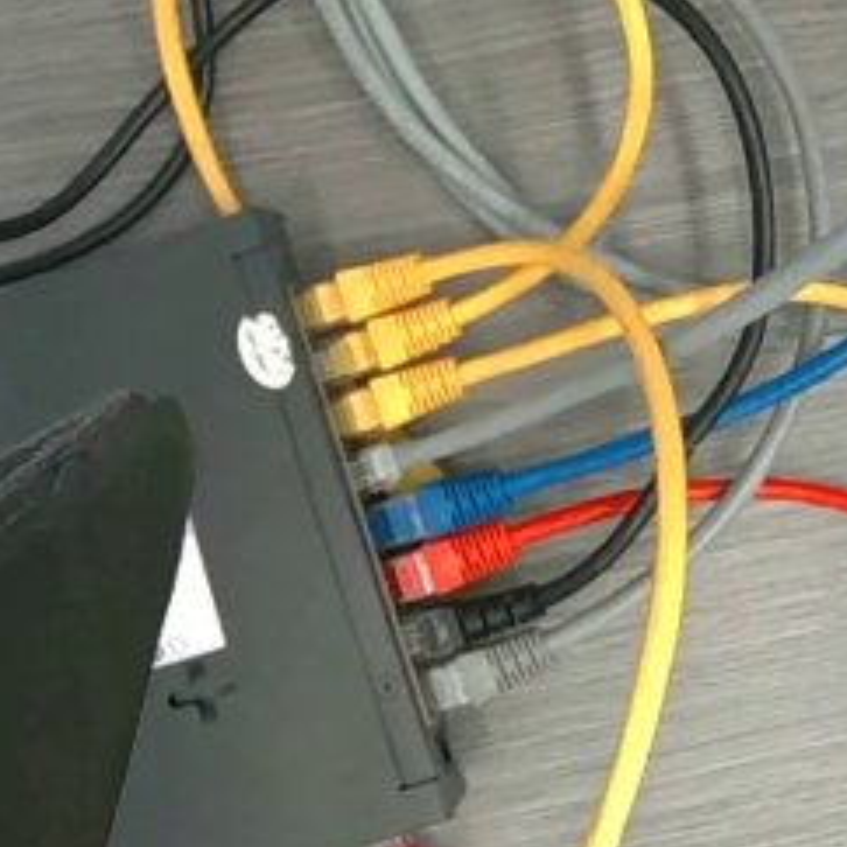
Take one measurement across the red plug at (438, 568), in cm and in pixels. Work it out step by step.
Physical size ≈ 3.2 cm
Edge pixels: (394, 583), (517, 542)
Size in pixels = sqrt((517 - 394)^2 + (583 - 542)^2) = 130 px
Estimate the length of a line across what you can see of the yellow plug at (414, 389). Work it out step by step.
Physical size ≈ 3.4 cm
Edge pixels: (336, 425), (460, 369)
Size in pixels = sqrt((460 - 336)^2 + (425 - 369)^2) = 136 px
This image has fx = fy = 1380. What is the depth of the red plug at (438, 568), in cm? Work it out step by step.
Depth = focal length * physical size / size in pixels = 1380 * 3.2 / 130 = 34.0 cm
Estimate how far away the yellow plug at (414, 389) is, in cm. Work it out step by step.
Depth = focal length * physical size / size in pixels = 1380 * 3.4 / 136 = 34.5 cm
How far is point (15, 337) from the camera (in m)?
0.339
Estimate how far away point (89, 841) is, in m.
0.120
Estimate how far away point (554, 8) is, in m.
0.383
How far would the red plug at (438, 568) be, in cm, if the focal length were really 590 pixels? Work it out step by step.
Depth = focal length * physical size / size in pixels = 590 * 3.2 / 130 = 14.5 cm
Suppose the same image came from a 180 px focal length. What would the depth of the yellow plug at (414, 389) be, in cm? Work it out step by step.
Depth = focal length * physical size / size in pixels = 180 * 3.4 / 136 = 4.5 cm
